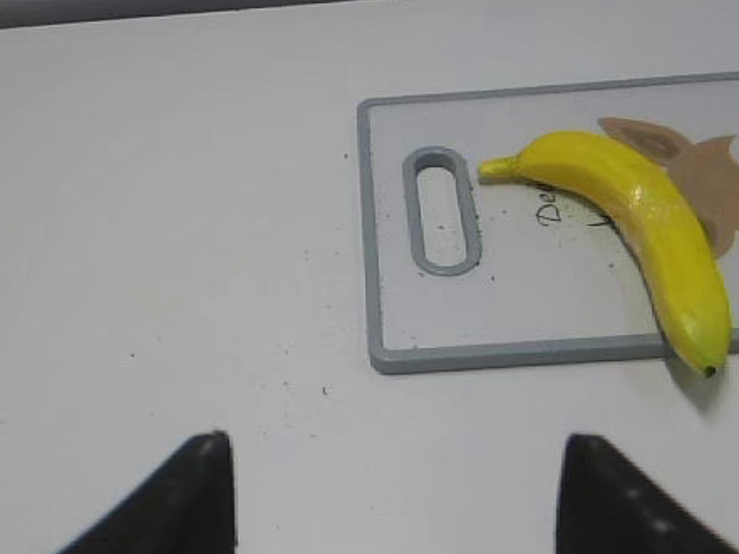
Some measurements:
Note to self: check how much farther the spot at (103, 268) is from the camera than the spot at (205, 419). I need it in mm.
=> 74 mm
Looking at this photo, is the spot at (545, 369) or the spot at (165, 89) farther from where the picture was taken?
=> the spot at (165, 89)
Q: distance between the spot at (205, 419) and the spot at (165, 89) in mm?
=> 294 mm
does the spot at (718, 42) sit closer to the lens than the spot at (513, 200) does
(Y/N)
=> N
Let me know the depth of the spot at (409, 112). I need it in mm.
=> 573 mm
